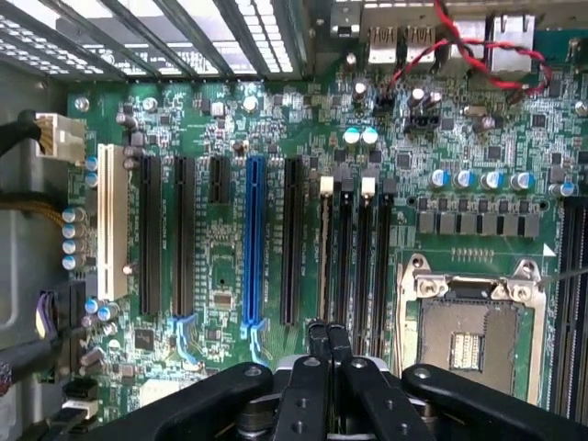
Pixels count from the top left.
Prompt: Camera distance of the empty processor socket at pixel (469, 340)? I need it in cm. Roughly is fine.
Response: The distance from the camera to the empty processor socket at pixel (469, 340) is 19 cm.

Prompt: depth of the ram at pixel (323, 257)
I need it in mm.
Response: From the lens, the ram at pixel (323, 257) is about 179 mm away.

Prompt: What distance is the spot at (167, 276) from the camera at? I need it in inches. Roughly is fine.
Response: The z-distance from the camera to the spot at (167, 276) is 8 in.

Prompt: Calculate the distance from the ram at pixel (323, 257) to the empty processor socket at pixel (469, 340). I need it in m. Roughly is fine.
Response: The estimated distance from the empty processor socket at pixel (469, 340) to the ram at pixel (323, 257) is 0.09 m.

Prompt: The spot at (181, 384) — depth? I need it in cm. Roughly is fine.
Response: The distance from the camera to the spot at (181, 384) is 21 cm.

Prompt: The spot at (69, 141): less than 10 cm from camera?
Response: No

